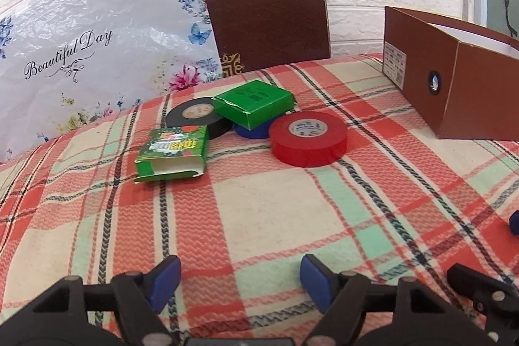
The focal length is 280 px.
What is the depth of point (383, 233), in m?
0.157
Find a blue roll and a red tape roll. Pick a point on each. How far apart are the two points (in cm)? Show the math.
Blue roll: at (254, 130), depth ≈ 26.0 cm
Red tape roll: at (308, 139), depth ≈ 22.0 cm
Gap in the image plane ≈ 4.6 cm
Depth gap = 26.0 - 22.0 = 4.0 cm
Total distance = √(gap in the image plane² + depth gap²) = √(4.6² + 4.0²) = 6.1 cm
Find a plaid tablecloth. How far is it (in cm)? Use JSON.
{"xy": [265, 194], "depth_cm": 20.1}
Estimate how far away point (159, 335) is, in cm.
6.2
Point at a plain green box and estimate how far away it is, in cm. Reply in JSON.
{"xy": [254, 103], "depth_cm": 24.5}
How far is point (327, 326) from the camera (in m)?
0.066
